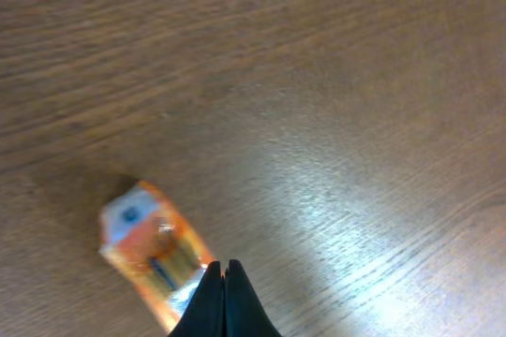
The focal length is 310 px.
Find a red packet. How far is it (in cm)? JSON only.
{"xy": [155, 248], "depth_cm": 9.6}
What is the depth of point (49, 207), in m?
0.131
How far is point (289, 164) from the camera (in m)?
0.174
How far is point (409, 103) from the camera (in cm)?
20.6
